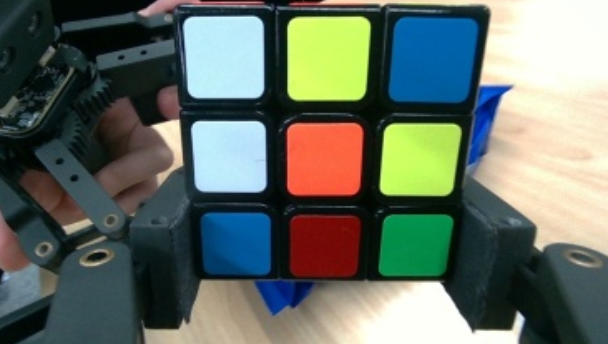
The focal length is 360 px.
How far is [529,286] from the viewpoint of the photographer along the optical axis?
69 millimetres

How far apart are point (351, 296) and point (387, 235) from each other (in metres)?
0.138

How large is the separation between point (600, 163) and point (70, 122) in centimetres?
29.2

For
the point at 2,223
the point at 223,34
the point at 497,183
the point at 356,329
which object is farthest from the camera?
the point at 497,183

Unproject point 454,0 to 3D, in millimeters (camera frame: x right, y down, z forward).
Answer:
(181, -207, 439)

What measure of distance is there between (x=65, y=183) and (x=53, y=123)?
0.029 m

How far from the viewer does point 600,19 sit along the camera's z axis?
338 mm

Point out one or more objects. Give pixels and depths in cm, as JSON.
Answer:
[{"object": "cube", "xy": [324, 143], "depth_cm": 7.5}]

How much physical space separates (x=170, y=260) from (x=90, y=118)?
0.118 metres

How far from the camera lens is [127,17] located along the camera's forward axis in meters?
0.164

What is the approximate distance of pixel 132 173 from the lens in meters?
0.177

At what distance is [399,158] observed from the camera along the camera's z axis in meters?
0.077

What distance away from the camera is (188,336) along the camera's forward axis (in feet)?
0.703

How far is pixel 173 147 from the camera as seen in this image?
364mm

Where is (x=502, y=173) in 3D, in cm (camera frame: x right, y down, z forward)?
(13.0, 0.1, 24.3)

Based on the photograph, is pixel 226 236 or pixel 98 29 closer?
pixel 226 236

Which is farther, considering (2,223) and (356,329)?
(356,329)

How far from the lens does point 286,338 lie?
20.0 centimetres
